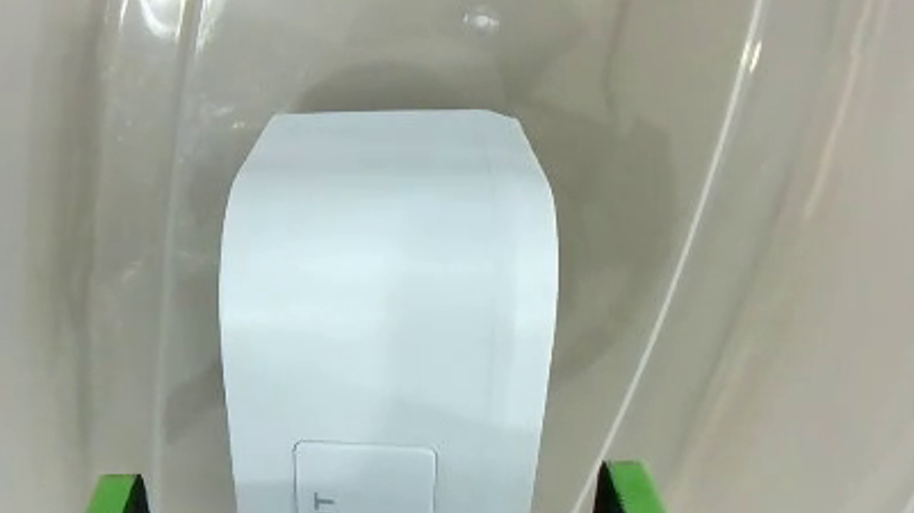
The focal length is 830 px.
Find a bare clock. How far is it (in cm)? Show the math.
Location: (390, 327)
Edge pixels: (229, 434), (541, 434)
Span in the image = 541 - 229 = 312 px
Physical span ≈ 4.5 cm
Distance from the camera = focal length · physical span / span in the image = 830 · 4.5 / 312 = 12.0 cm
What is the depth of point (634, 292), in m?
0.185
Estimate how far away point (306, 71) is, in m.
0.170
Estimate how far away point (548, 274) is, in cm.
10.8
